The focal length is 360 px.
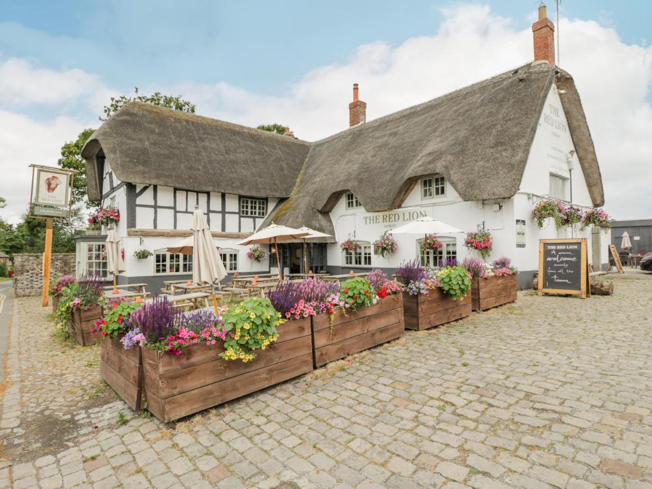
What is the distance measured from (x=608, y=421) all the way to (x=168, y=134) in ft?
53.2

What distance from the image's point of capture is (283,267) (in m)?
16.5

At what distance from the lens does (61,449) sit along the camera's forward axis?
9.80 feet

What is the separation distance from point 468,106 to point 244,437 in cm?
1340

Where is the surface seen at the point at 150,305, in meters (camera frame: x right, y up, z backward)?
(-1.80, -0.63, -3.66)

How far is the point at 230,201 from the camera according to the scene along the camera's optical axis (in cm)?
1538

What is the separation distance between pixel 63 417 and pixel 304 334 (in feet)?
8.48

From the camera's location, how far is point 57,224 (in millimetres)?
27312

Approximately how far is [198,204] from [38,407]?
441 inches

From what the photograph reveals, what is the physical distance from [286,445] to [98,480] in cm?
137

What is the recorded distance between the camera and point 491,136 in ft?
35.4

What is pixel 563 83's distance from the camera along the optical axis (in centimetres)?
1263

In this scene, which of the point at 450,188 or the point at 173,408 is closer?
the point at 173,408

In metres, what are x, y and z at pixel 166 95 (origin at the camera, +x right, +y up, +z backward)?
(-11.32, 10.57, -25.27)

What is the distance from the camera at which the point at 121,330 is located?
3.93m

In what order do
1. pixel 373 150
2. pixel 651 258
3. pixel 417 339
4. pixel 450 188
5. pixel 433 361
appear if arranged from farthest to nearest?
1. pixel 651 258
2. pixel 373 150
3. pixel 450 188
4. pixel 417 339
5. pixel 433 361

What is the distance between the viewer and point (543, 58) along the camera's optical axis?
1271 centimetres

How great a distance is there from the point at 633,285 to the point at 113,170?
18.2 m

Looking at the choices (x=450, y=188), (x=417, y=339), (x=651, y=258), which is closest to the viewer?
(x=417, y=339)

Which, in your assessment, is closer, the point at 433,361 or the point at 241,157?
the point at 433,361

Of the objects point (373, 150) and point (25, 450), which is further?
point (373, 150)

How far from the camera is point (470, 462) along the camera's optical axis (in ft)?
8.48

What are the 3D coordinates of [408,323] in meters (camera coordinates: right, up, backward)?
(1.48, -1.41, -6.39)
